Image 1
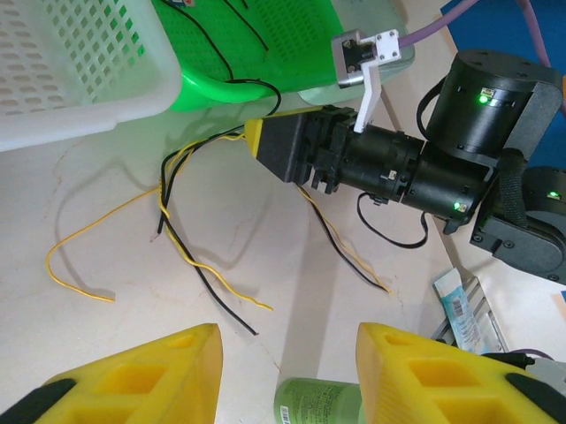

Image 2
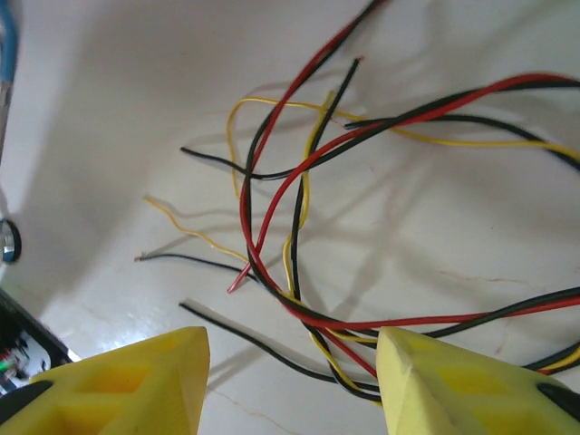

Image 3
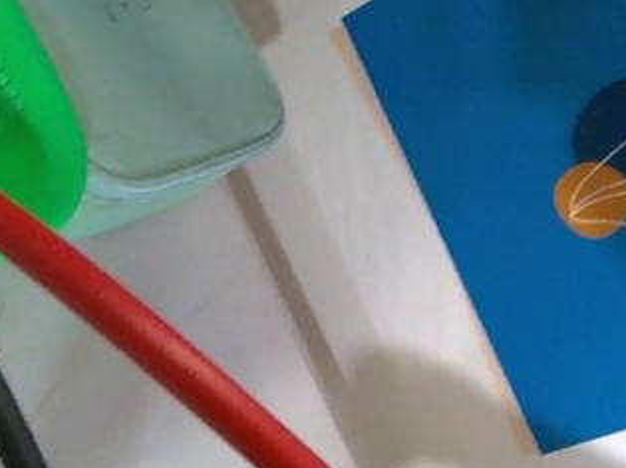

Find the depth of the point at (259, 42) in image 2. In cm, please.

It's 21.0 cm away.

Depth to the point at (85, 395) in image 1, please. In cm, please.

Its depth is about 6.0 cm.

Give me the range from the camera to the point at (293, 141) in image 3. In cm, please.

That's 72.0 cm.

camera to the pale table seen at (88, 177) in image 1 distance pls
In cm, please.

Depth: 28.6 cm.

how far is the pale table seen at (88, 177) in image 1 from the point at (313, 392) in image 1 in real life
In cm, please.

Somewhere around 26.6 cm.

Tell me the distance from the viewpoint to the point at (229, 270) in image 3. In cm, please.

Roughly 63.4 cm from the viewpoint.

